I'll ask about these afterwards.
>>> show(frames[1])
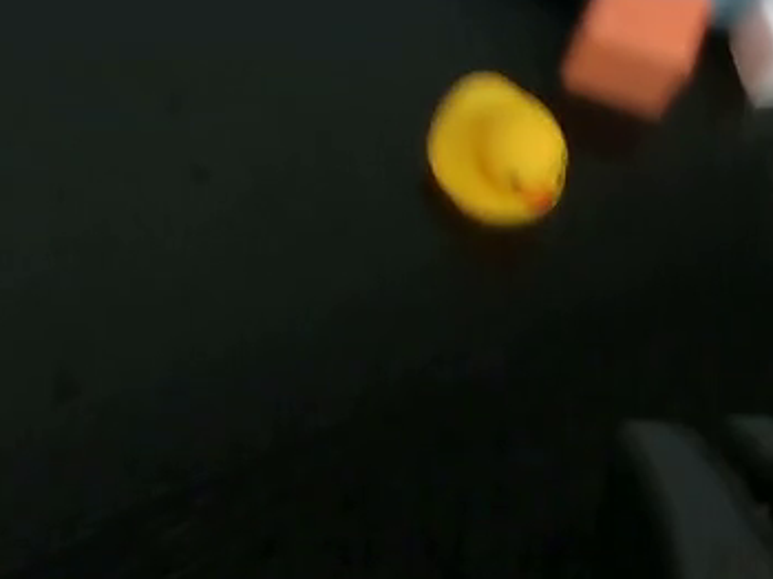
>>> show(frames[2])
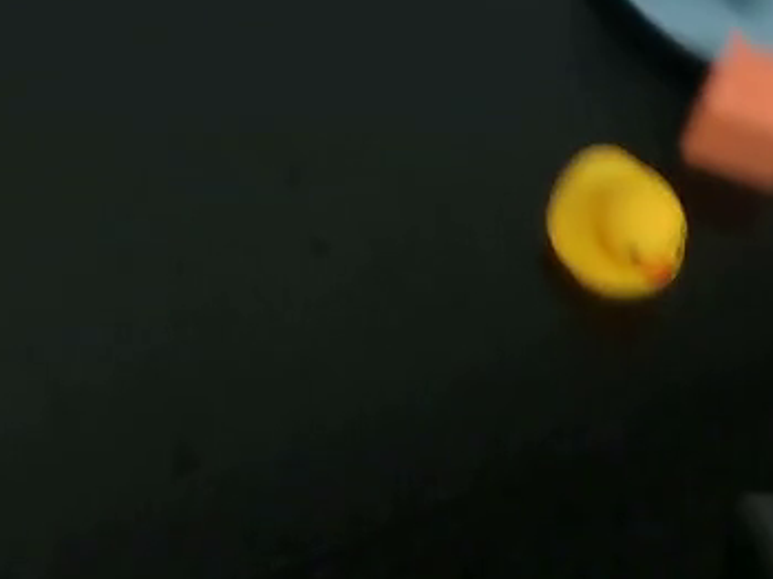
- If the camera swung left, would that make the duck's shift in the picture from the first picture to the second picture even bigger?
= yes
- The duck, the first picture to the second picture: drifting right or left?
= right
